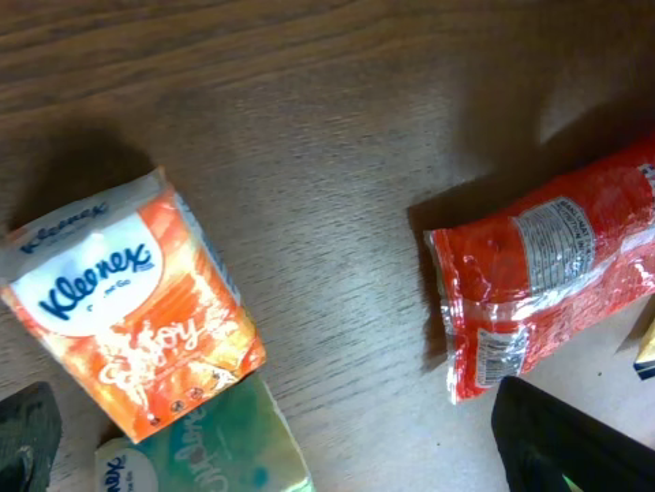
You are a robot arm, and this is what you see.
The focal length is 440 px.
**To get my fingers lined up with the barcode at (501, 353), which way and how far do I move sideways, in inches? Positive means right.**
+4.2

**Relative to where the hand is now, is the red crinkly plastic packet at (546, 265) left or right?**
right

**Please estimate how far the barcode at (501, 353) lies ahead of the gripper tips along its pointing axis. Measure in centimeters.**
9.6

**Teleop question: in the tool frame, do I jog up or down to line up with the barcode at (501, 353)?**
down

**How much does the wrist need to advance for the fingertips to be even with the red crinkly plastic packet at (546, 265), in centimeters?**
9.2

